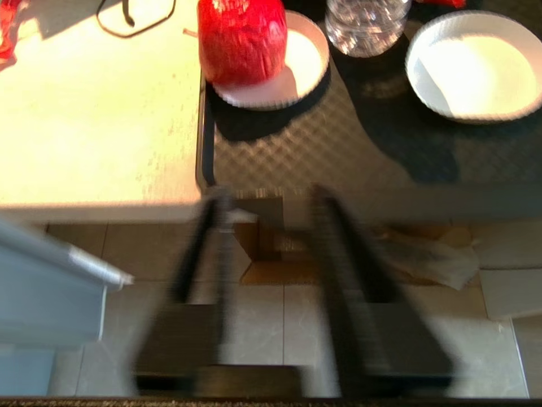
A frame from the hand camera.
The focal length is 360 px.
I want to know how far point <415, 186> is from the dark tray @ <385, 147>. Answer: Going straight from point <415, 186> to the dark tray @ <385, 147> covers 4.2cm.
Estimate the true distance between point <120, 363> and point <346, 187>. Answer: Between point <120, 363> and point <346, 187>, the distance is 104.1cm.
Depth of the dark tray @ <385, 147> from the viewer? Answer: The estimated depth of the dark tray @ <385, 147> from the camera is 31.9cm.
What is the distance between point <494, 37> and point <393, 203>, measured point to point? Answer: Between point <494, 37> and point <393, 203>, the distance is 18.1cm.
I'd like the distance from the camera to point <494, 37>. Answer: The estimated depth of point <494, 37> from the camera is 34.3cm.
